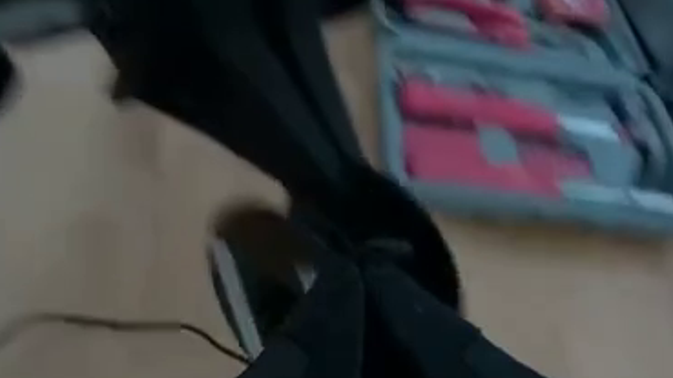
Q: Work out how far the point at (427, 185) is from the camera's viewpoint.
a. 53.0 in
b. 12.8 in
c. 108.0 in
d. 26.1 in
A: b.
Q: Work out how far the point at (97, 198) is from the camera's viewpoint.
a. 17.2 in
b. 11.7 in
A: b.
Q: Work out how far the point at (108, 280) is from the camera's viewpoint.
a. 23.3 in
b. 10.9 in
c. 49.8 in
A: b.
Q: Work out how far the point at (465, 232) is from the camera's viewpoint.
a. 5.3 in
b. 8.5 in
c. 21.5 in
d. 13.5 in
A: d.
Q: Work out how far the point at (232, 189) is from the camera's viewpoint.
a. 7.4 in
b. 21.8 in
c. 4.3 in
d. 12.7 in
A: d.
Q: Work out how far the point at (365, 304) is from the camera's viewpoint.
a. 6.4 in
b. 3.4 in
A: b.
